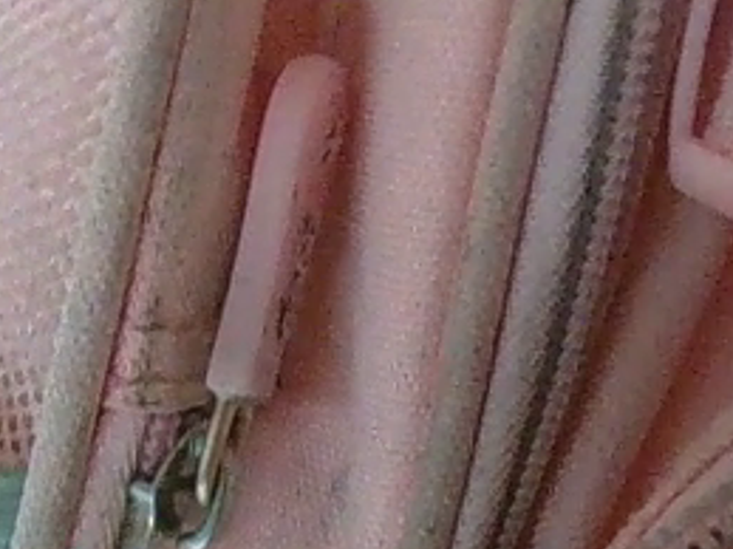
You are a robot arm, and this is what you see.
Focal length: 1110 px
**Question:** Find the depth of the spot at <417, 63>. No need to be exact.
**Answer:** 9 cm.

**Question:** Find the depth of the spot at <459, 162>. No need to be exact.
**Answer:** 9 cm.

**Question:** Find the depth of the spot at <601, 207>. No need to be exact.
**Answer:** 9 cm.

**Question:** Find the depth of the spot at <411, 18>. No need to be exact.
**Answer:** 9 cm.

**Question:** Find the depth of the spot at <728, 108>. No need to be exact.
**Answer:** 8 cm.

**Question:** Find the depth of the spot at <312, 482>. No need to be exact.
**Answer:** 11 cm.

